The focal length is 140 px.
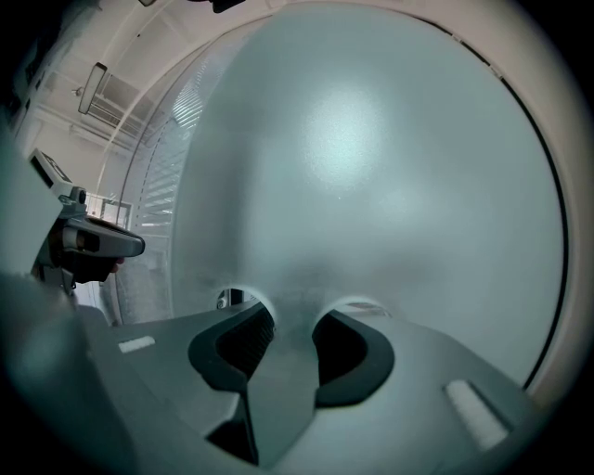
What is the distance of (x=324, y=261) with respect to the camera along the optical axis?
96 millimetres
